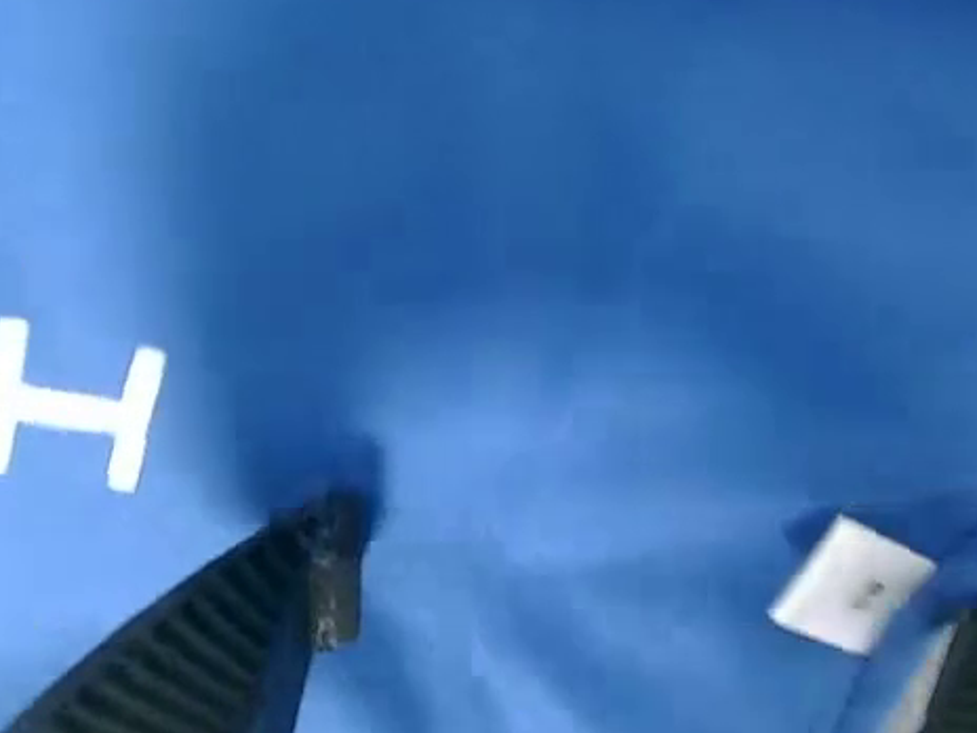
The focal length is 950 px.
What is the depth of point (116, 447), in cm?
13.5
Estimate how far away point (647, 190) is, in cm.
11.6
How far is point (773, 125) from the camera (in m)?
0.112
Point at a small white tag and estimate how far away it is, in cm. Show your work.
Position in the image: (853, 586)
Endpoints: (815, 641), (888, 536)
Span in the image = sqrt((888 - 815)**2 + (641 - 536)**2) = 128 px
True span ~ 2.0 cm
Depth = focal length * true span / span in the image = 950 * 2.0 / 128 = 14.8 cm
